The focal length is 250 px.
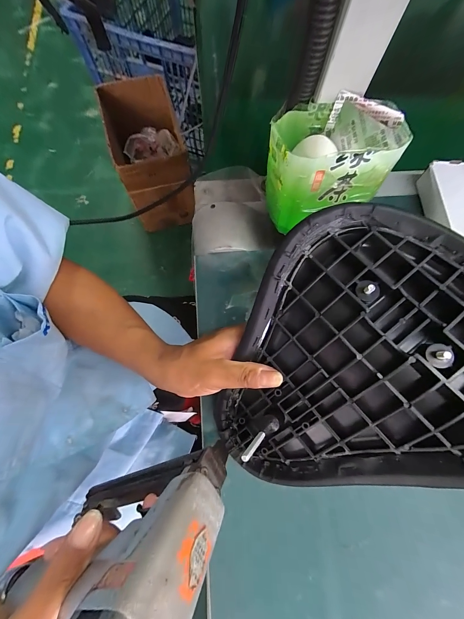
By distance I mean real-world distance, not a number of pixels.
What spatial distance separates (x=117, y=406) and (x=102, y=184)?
1.36 meters

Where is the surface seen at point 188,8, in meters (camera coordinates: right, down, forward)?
(-0.258, -1.778, 1.478)

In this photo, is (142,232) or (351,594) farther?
(142,232)

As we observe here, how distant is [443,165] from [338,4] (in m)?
0.26

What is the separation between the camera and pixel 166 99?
1001mm

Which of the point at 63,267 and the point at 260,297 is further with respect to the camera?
the point at 63,267

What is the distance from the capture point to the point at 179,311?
0.44m

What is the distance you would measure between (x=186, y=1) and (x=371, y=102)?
2.08 meters

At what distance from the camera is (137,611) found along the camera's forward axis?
0.11 metres

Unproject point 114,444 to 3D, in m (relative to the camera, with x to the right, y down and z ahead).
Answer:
(-0.168, 0.194, 0.359)

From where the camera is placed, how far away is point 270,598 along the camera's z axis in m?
0.23

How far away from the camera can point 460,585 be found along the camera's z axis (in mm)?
230

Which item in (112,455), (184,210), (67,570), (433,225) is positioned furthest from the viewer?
(184,210)

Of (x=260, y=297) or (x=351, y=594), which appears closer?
(x=260, y=297)

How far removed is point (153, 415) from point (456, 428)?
1.214 feet

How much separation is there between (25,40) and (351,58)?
8.414 ft

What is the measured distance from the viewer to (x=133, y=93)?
101.9 cm

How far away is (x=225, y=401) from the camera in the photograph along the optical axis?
0.23 metres

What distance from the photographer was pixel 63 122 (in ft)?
4.67

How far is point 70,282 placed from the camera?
274 mm

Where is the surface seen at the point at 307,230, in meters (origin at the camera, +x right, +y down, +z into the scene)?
(0.055, -0.057, 0.182)

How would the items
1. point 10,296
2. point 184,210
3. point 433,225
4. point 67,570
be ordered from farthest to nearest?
point 184,210
point 10,296
point 433,225
point 67,570

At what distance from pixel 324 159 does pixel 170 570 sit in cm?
27.8
